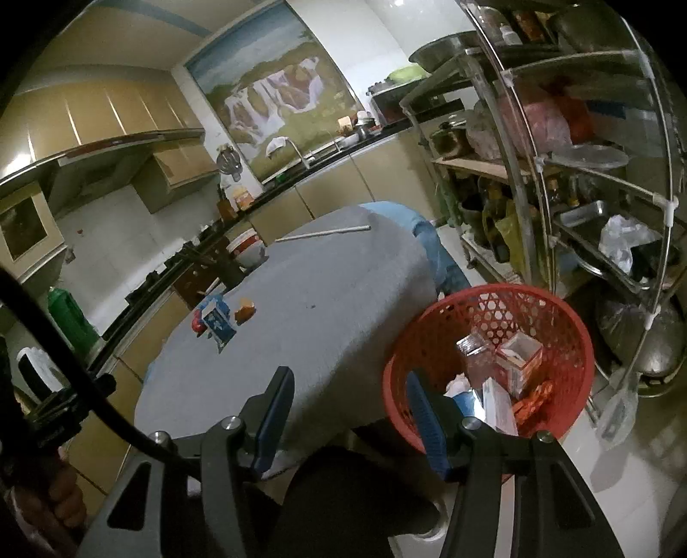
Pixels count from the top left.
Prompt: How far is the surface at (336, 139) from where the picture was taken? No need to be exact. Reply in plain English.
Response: Seen from the camera, the surface at (336, 139) lies at a depth of 189 centimeters.

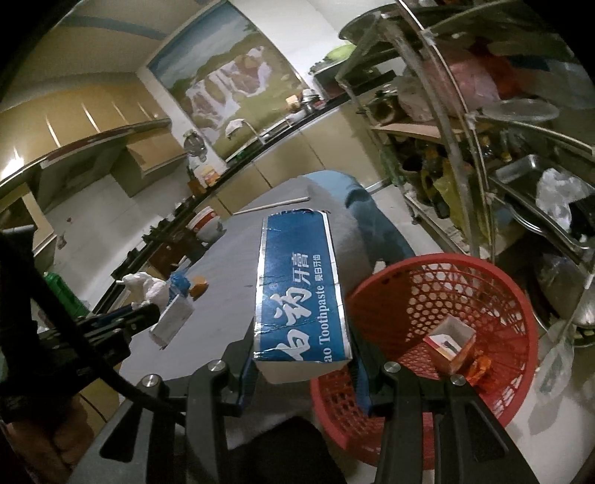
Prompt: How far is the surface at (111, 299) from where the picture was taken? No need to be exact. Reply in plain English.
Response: Seen from the camera, the surface at (111, 299) lies at a depth of 68 centimeters.

